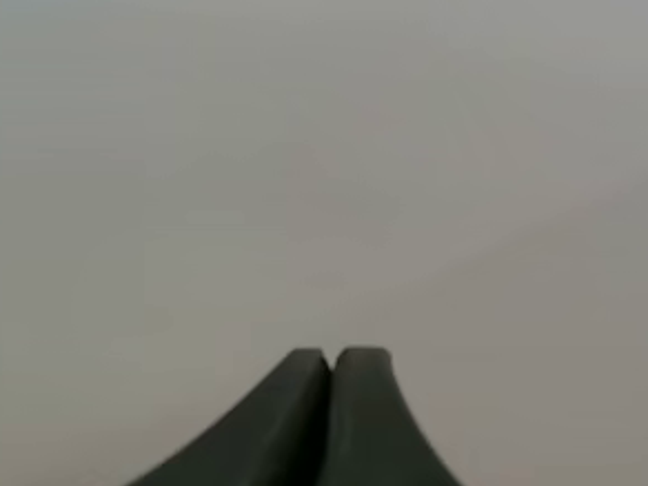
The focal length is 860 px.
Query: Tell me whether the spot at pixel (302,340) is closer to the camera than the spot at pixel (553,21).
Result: no
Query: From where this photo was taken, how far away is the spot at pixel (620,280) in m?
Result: It's roughly 0.407 metres from the lens.
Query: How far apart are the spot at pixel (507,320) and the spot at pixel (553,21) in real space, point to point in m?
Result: roughly 0.156 metres
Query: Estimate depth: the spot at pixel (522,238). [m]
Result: Its depth is about 0.406 metres.
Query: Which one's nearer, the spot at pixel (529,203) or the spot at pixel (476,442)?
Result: The spot at pixel (529,203) is nearer the lens.
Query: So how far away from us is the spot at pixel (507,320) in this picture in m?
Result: Maybe 0.432 metres.
